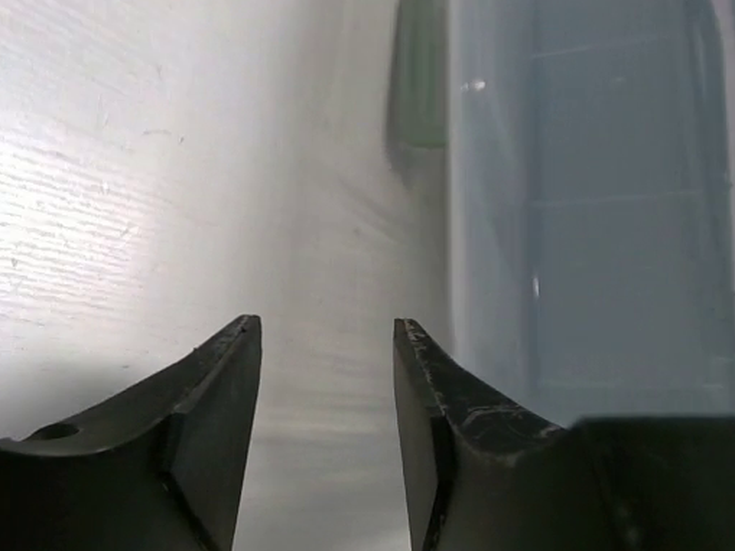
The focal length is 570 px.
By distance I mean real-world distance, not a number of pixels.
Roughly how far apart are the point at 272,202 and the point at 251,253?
0.03 meters

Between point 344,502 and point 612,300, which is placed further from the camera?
point 612,300

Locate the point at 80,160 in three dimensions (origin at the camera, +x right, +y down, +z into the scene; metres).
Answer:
(-0.092, -0.037, 0.177)

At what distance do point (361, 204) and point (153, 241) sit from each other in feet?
0.39

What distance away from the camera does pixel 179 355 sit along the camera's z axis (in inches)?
7.95

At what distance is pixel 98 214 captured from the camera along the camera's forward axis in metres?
0.18

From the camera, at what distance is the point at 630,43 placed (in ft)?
1.15

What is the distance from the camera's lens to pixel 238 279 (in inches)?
8.84

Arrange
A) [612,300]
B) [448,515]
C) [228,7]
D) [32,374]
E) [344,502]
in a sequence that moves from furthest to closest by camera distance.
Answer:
[612,300] → [344,502] → [228,7] → [32,374] → [448,515]

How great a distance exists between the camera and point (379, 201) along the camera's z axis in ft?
0.98

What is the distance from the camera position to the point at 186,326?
20.5cm

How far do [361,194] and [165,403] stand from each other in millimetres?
212

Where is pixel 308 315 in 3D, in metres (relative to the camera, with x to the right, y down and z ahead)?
(-0.027, 0.018, 0.254)

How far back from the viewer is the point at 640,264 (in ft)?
1.10

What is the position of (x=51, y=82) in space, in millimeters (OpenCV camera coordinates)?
(-99, -60, 171)

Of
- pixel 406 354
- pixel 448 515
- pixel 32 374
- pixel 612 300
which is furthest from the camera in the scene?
pixel 612 300

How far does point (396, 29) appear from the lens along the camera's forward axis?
31.9 centimetres

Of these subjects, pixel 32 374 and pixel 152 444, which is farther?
pixel 32 374

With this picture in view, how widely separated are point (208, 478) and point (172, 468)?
19mm

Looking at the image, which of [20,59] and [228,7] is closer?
[20,59]

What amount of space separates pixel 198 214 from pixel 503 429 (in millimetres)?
163

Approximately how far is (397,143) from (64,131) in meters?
0.18

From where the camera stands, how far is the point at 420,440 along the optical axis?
0.280 ft
